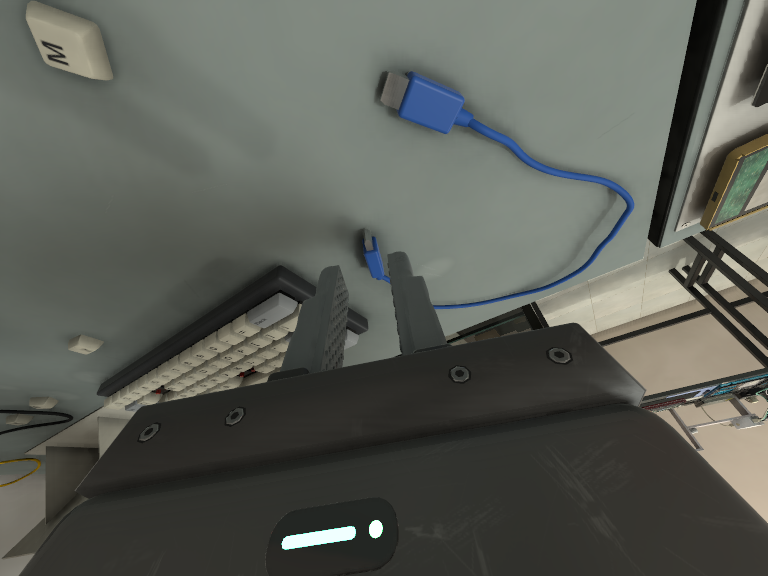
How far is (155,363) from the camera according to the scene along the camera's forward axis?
26.7cm

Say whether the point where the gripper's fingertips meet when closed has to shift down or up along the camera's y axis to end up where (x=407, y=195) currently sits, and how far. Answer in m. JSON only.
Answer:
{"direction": "up", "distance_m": 0.051}

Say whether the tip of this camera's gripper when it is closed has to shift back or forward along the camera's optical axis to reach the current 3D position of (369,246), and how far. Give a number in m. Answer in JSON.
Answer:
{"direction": "forward", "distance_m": 0.032}

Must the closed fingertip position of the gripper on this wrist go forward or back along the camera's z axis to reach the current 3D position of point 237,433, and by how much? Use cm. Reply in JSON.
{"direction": "back", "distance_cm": 9.5}

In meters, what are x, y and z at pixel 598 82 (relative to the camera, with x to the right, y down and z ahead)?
(0.106, -0.102, 0.137)

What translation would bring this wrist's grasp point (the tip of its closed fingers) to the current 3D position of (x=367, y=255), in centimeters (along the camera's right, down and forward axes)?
(-0.2, -1.5, 3.5)

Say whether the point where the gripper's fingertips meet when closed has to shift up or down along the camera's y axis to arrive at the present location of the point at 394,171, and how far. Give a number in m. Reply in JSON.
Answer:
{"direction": "up", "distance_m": 0.060}

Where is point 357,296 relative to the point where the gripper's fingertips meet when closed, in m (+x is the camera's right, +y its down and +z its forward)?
(-0.015, 0.015, 0.098)

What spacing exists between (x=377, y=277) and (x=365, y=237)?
3.6cm

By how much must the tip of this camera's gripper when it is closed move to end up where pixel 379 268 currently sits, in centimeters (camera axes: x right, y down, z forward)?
(0.6, -0.7, 4.6)

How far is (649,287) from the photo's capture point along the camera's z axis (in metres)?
1.951

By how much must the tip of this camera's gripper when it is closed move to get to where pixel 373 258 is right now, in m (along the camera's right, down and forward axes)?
(0.002, -0.013, 0.037)

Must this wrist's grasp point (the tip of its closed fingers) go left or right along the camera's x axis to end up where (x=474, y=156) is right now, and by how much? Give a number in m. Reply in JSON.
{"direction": "right", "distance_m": 0.061}

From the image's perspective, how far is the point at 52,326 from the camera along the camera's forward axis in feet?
0.751

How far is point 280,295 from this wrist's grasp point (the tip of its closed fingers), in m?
0.082

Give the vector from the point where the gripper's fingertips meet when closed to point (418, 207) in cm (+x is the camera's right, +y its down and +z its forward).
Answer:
(3.2, -4.6, 2.9)

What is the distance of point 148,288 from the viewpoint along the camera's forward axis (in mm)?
208

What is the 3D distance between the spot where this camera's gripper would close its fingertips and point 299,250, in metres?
0.072
